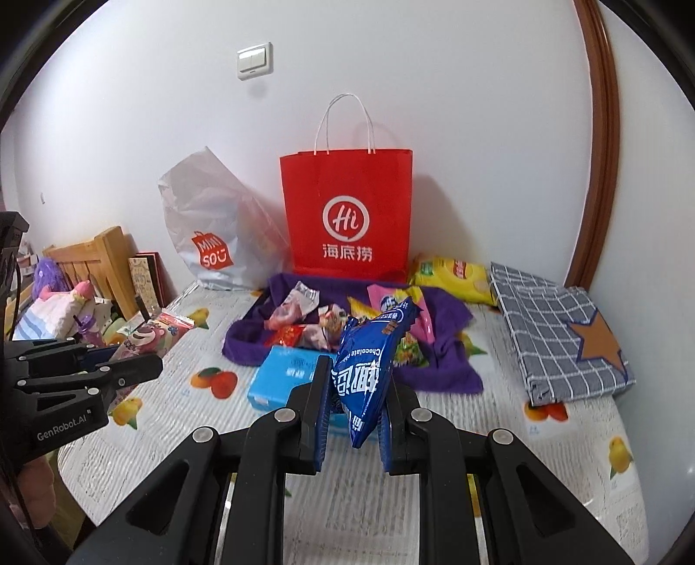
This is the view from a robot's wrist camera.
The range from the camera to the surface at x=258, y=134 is 49.6 centimetres.
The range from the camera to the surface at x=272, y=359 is 31.1 centimetres.
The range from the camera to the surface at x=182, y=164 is 34.8 centimetres.
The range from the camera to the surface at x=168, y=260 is 74.2 centimetres.
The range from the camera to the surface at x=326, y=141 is 48.9 centimetres.
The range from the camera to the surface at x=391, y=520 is 19.4 centimetres.
